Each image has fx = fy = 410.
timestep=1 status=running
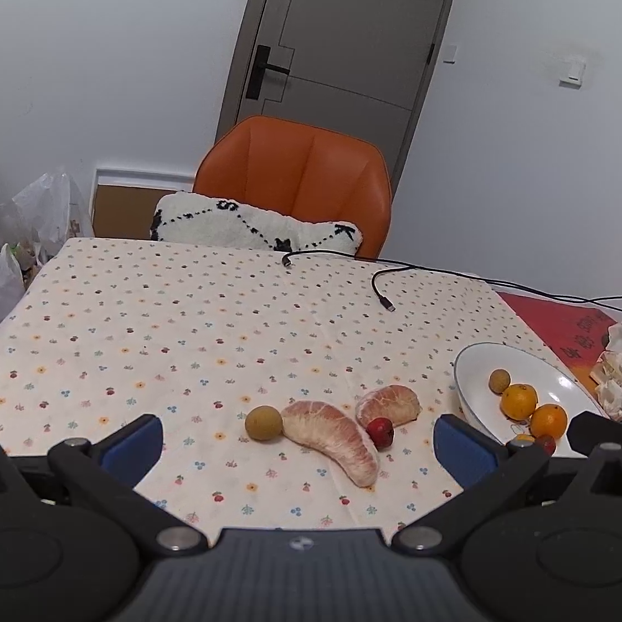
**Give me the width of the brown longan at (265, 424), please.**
Approximately 2.9 centimeters

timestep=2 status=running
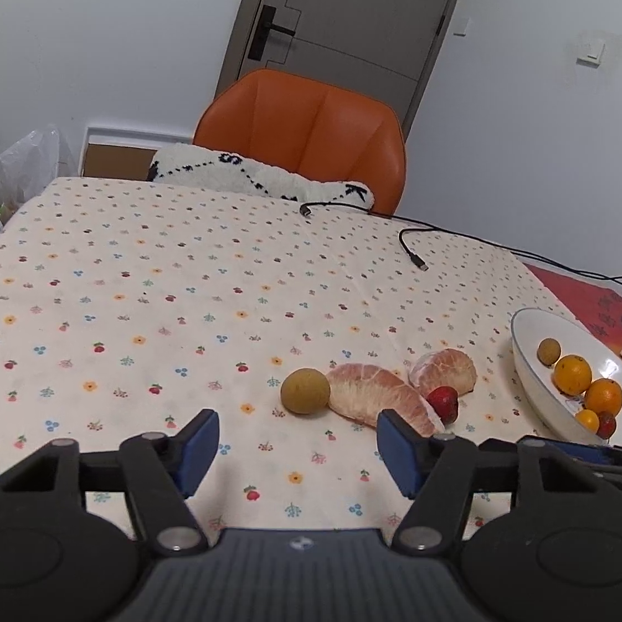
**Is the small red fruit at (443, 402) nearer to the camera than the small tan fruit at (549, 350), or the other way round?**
The small red fruit

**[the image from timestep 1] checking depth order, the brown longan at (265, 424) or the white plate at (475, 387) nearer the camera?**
The brown longan

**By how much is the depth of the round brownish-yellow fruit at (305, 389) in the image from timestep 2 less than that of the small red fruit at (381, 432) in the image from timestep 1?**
9.0 centimeters

